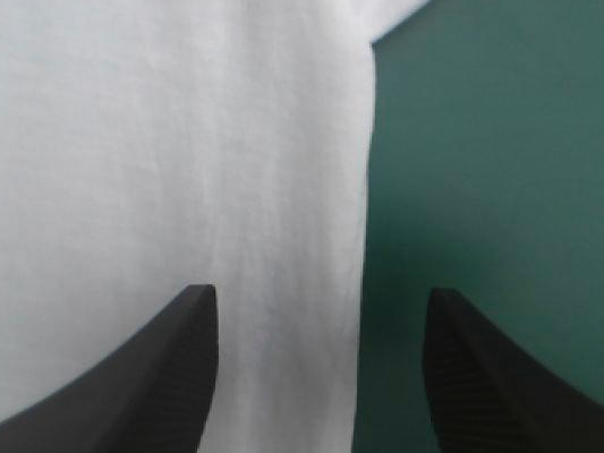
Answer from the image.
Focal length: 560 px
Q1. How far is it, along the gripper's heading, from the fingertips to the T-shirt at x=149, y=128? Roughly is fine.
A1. About 3 cm.

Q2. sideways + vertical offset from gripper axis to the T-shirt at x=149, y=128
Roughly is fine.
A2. Go 4 cm left and 4 cm up.

